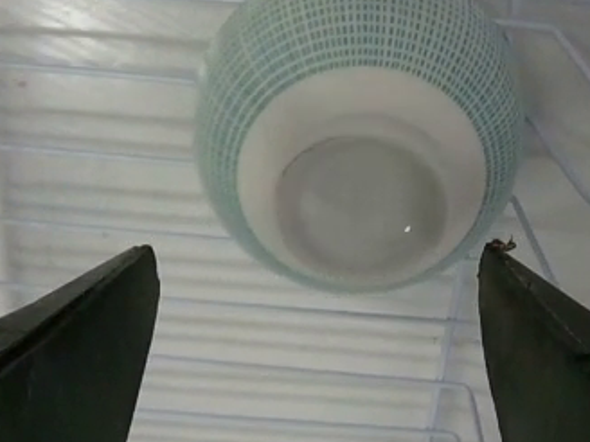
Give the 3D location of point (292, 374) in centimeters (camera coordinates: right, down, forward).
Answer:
(-0.1, 6.9, 32.4)

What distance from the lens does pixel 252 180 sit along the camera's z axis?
199mm

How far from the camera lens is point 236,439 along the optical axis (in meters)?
0.344

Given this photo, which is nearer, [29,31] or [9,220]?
[29,31]

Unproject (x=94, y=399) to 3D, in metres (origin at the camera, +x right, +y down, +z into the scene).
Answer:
(-0.032, 0.029, 0.118)

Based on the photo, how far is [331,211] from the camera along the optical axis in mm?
193

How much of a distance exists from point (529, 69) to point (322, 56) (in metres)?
0.102

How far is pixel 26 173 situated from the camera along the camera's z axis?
28.3 cm

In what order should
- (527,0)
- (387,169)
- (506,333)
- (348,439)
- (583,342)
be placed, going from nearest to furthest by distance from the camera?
(583,342) < (506,333) < (387,169) < (527,0) < (348,439)

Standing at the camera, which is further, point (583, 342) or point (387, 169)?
point (387, 169)

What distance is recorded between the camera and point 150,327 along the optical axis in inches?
5.80

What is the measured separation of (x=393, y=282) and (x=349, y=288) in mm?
13

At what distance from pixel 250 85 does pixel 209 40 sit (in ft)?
0.220

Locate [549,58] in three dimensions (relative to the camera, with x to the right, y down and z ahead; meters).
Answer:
(0.093, -0.059, 0.250)

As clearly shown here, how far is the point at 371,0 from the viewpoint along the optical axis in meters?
0.192

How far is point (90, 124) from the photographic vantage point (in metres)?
0.272

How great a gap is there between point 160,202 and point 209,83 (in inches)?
3.48

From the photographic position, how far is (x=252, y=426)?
1.116 feet

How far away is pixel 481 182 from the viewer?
0.196 m

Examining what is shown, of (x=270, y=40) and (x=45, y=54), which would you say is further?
(x=45, y=54)

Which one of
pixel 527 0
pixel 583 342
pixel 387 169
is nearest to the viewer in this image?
pixel 583 342

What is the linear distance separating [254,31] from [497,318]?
0.112 metres

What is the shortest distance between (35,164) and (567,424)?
9.39 inches
